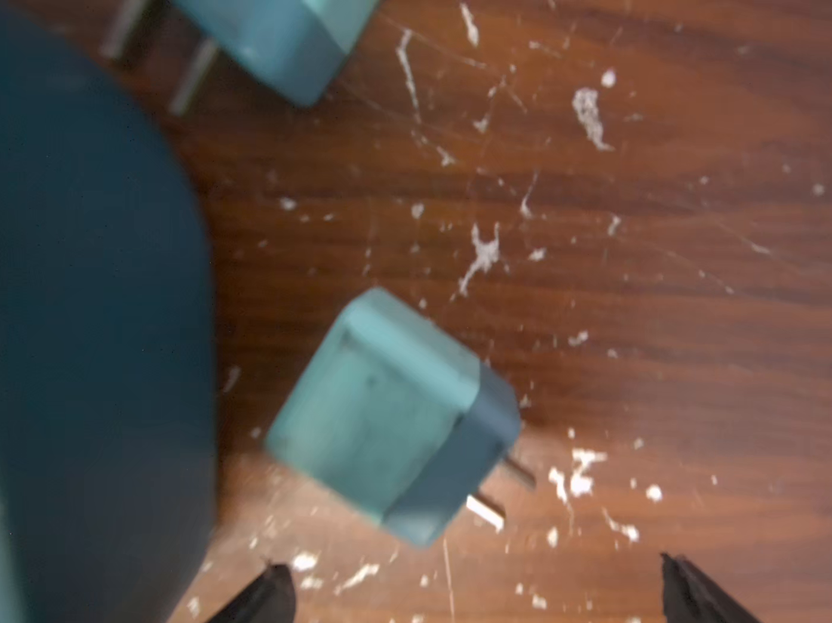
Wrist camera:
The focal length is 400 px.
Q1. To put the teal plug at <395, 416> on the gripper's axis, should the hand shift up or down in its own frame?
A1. up

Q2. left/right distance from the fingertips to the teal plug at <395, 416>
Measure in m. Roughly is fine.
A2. left by 0.02 m

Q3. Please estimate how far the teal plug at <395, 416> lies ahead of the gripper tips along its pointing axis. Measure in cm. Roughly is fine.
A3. approximately 1 cm

